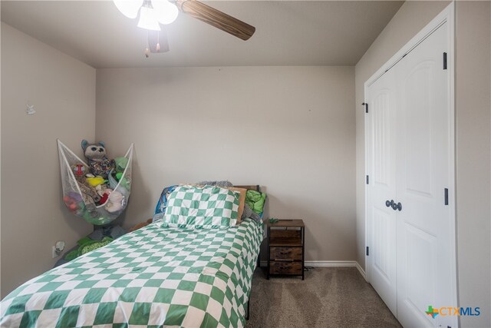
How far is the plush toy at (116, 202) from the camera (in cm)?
237.7
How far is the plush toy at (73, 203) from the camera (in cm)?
218.4
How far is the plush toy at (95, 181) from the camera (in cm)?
238.9
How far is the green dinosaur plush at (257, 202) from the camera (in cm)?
243.2
